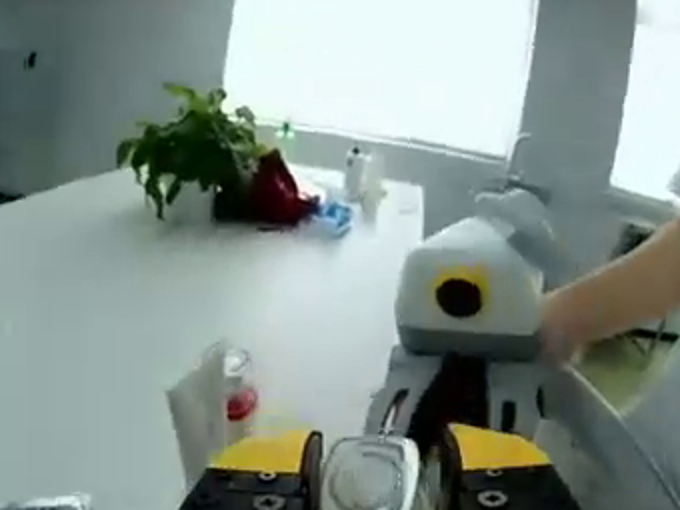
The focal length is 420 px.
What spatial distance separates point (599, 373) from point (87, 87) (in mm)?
3759

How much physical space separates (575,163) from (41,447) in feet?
8.544

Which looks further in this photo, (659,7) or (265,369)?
(659,7)

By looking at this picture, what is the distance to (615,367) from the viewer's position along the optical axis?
6.682 feet

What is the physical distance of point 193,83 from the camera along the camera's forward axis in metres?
2.389

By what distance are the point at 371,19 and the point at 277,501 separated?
2.520 meters

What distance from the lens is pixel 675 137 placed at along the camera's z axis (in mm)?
1999

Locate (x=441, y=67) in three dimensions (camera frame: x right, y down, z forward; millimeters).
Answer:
(573, -1071, 2200)

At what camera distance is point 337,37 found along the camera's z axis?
2.227 metres

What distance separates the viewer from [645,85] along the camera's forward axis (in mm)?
1936

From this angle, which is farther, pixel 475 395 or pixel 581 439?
pixel 581 439

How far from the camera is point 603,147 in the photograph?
210.8 centimetres

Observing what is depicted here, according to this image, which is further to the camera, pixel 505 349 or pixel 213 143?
pixel 213 143

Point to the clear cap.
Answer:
(373,483)

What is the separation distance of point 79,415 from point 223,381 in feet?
0.883

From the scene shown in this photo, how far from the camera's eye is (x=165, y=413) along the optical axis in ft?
1.454

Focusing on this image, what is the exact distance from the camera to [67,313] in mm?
579

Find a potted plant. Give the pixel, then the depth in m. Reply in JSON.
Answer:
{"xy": [197, 149], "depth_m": 0.940}

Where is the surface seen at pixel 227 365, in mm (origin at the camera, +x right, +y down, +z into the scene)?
(-85, 82, 302)
